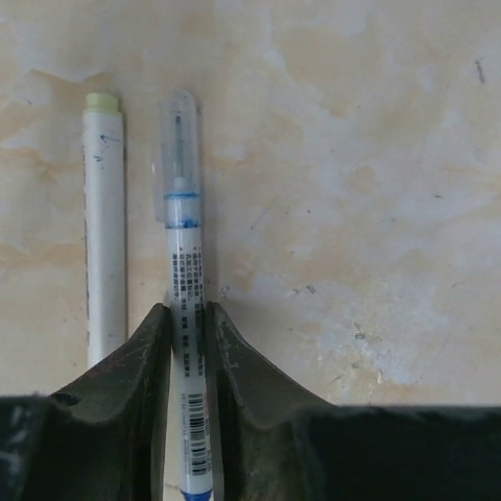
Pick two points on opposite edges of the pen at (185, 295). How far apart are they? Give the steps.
Physical span ≈ 1.1 cm
Endpoints: (169, 296), (202, 294)
Span in pixels = √((202 − 169)² + (296 − 294)²) = 33 px
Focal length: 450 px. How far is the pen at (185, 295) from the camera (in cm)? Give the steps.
Distance from the camera = focal length × physical span / span in pixels = 450 × 1.1 / 33 = 15.0 cm
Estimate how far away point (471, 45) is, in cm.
13.8
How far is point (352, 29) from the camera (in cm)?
14.1
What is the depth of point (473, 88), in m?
0.139
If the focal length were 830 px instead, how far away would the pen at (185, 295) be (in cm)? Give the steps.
Distance from the camera = focal length × physical span / span in pixels = 830 × 1.1 / 33 = 27.7 cm
